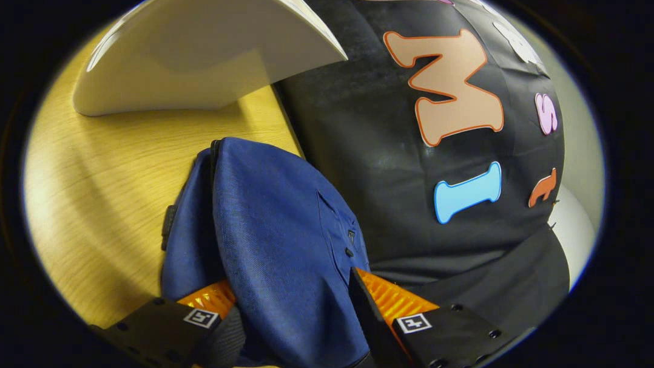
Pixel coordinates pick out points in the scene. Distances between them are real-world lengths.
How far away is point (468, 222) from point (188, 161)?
31.39 inches

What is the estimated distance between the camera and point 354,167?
1.755ft

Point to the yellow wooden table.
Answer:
(102, 190)

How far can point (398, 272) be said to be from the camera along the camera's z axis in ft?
2.263

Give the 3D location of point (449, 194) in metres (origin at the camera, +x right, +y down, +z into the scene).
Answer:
(0.390, 0.035, 0.532)

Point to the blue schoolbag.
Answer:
[272,245]

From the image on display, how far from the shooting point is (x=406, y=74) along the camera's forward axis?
0.390 meters

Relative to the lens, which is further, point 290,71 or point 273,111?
point 273,111

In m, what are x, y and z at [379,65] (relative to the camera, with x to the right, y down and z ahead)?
(0.137, -0.339, 0.396)

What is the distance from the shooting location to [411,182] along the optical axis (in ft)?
1.746

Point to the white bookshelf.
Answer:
(199, 56)

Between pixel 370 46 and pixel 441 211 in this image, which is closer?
pixel 370 46

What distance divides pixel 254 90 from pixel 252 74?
5.9cm

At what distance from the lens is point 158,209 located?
0.379 ft

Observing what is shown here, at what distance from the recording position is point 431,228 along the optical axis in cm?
58.4

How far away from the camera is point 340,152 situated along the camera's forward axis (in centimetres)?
52.2

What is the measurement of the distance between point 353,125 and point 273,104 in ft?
0.703

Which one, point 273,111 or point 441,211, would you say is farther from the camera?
point 441,211

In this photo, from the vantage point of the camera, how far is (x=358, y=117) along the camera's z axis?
18.65 inches

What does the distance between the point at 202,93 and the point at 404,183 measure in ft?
1.751
